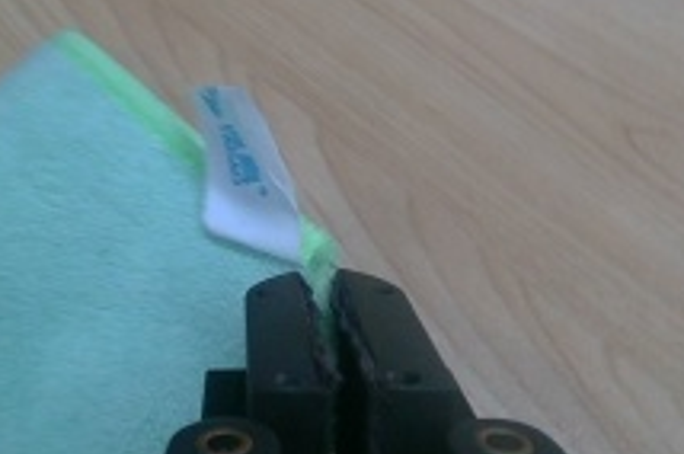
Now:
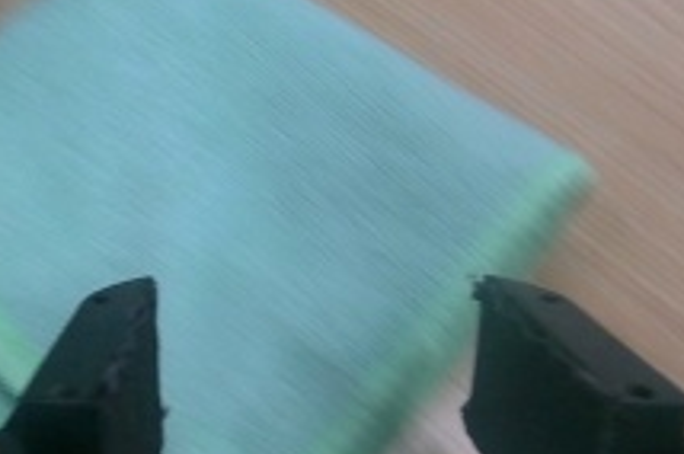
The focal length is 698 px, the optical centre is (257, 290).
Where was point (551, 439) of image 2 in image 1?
on the gripper
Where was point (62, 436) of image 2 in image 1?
on the gripper
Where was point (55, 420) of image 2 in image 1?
on the gripper
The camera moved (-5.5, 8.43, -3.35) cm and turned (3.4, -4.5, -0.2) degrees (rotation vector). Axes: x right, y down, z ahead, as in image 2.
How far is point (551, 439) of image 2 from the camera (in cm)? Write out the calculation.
In image 1: it moves with the camera, so can't triangulate
Depth by eye ~ 7.9 cm
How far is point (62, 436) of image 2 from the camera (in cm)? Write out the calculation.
In image 1: it moves with the camera, so can't triangulate
Depth by eye ~ 6.9 cm
